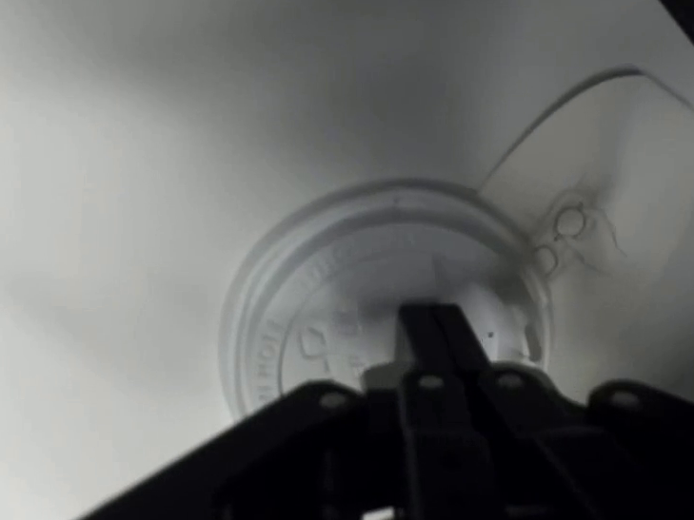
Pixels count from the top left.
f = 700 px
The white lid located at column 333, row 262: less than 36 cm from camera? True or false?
True
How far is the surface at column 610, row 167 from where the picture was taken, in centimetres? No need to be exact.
The surface at column 610, row 167 sits about 20 cm away.
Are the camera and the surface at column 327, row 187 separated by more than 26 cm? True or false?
False
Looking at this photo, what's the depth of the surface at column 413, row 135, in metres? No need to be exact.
Roughly 0.18 m from the viewpoint.
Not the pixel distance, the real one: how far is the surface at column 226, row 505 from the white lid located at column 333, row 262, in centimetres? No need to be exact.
About 10 cm, straight-line.
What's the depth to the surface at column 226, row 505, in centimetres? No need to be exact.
That's 9 cm.
